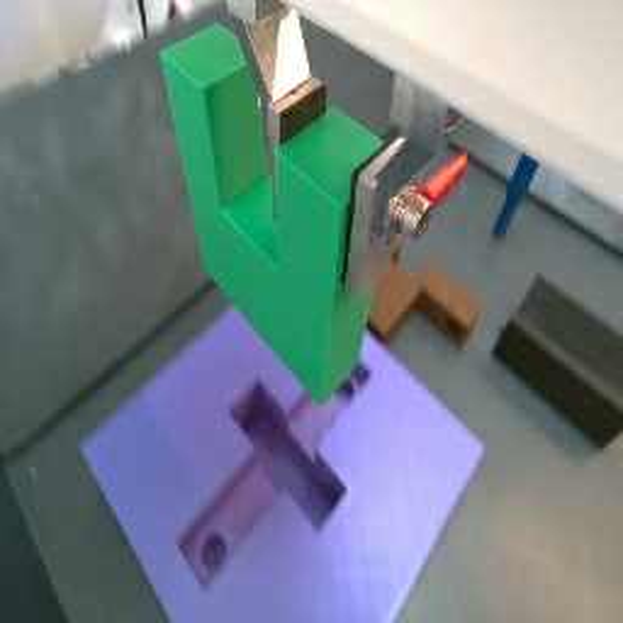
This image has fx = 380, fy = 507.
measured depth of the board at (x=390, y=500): 285 millimetres
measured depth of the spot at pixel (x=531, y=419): 380 millimetres
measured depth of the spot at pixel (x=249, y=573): 260 millimetres
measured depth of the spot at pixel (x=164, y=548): 265 millimetres
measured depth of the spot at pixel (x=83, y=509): 327 millimetres
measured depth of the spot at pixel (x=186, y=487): 285 millimetres
